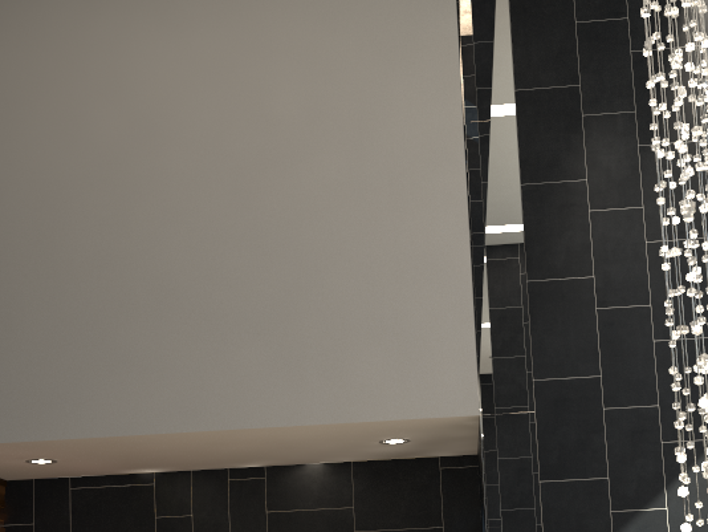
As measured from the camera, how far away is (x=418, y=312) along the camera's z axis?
21.0ft

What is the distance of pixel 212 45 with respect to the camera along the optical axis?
277 inches

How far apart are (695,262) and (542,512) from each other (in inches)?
68.2

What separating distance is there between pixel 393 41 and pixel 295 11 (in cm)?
61

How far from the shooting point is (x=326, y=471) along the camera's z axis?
7447 millimetres

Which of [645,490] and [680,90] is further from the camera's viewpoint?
[645,490]

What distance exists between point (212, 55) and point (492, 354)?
241 centimetres

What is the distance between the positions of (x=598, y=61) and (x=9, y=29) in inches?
136

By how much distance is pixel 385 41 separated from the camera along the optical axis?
6.92 meters

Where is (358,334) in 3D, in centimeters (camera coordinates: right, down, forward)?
(3, 38, 638)

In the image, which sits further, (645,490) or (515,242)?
(515,242)

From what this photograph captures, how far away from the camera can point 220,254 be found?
661cm

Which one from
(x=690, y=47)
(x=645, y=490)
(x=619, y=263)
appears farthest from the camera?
(x=619, y=263)

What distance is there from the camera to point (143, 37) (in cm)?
708

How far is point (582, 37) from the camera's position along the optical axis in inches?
268

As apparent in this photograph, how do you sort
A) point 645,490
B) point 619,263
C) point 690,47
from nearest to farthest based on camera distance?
point 690,47 → point 645,490 → point 619,263

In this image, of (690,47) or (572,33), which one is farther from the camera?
(572,33)

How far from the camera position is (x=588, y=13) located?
22.5ft

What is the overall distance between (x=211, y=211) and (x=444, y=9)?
1.77 m

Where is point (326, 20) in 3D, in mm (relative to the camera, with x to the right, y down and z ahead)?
(-153, -1380, 7001)

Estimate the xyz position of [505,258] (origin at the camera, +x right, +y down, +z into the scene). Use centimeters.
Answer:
(84, -3, 644)

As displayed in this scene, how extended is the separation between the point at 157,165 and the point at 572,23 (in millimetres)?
2494

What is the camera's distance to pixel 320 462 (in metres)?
7.45
